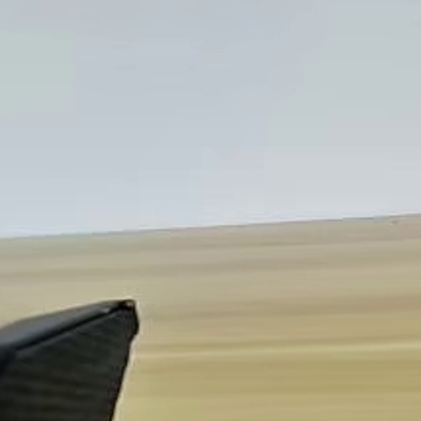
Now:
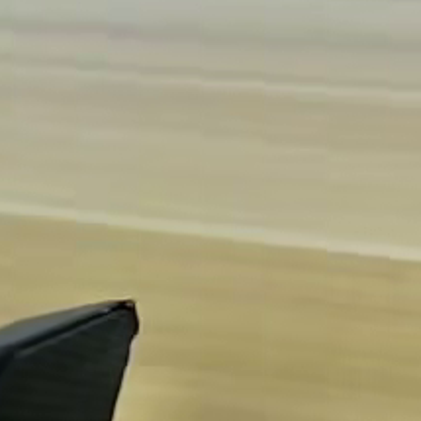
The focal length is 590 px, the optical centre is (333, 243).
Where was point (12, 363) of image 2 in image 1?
on the gripper
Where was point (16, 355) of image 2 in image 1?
on the gripper
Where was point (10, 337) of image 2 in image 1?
on the gripper
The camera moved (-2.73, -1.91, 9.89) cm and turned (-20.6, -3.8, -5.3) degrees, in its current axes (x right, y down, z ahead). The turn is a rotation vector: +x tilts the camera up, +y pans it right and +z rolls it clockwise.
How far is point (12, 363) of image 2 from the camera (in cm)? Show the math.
Match in image 1: it moves with the camera, so can't triangulate
Depth ≈ 6.6 cm
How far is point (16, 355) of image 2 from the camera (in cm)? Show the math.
Match in image 1: it moves with the camera, so can't triangulate
Depth ≈ 6.7 cm
